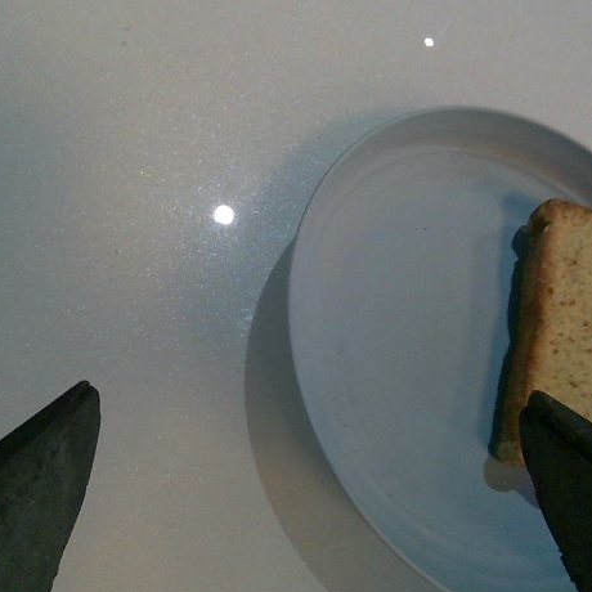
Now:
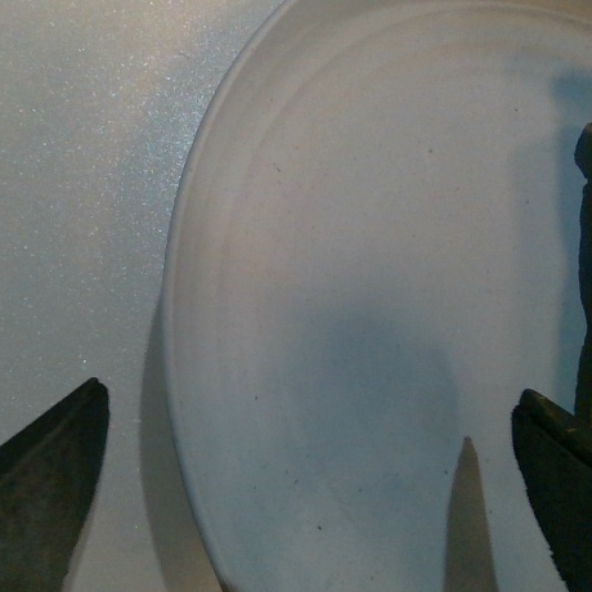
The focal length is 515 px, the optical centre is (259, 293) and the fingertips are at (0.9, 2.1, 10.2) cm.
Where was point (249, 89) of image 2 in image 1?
[332, 182]
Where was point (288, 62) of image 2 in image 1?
[349, 172]
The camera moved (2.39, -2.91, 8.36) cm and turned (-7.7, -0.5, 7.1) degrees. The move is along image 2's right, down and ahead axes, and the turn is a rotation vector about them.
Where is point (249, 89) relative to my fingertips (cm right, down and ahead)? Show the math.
Same point in image 1: (332, 182)
Lens distortion: small
With the camera's turn undone = (332, 182) rotated by (7.7, 0.5, -7.1) degrees = (320, 98)
Parallax in x = 320 − 249 = 71 px
Pixels from centre = 320 − 259 = 61 px
Depth = (focal length × move right − pixels from centre × move ahead) / parallax = (515 × 2.39 − 61 × 8.36) / 71 = (1230.85 − 509.96) / 71 = 720.89 / 71 = 10.2 cm
Right of the camera = (x − centre x) × depth / focal length = (249 − 259) × 10.2 / 515 = -0.2 cm
Down from the camera = (y − centre y) × depth / focal length = (89 − 293) × 10.2 / 515 = -4.0 cm
From the fingertips = (right, down, depth) − fingertips = (-0.2, -4.0, 10.2) − (0.9, 2.1, 10.2) = (-1.1, -6.1, 0.0) cm
Would closing now pinch that exact spot? no
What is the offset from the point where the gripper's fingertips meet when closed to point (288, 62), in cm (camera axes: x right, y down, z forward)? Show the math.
Same point in image 1: (349, 172)
Lens distortion: small
With the camera's turn undone = (349, 172) rotated by (7.7, 0.5, -7.1) degrees = (337, 85)
Parallax in x = 337 − 288 = 49 px
Pixels from centre = 337 − 259 = 78 px
Depth = (focal length × move right − pixels from centre × move ahead) / parallax = (515 × 2.39 − 78 × 8.36) / 49 = (1230.85 − 652.08) / 49 = 578.77 / 49 = 11.8 cm
Right of the camera = (x − centre x) × depth / focal length = (288 − 259) × 11.8 / 515 = 0.7 cm
Down from the camera = (y − centre y) × depth / focal length = (62 − 293) × 11.8 / 515 = -5.3 cm
From the fingertips = (right, down, depth) − fingertips = (0.7, -5.3, 11.8) − (0.9, 2.1, 10.2) = (-0.2, -7.4, 1.6) cm
Would closing now pinch that exact spot? no
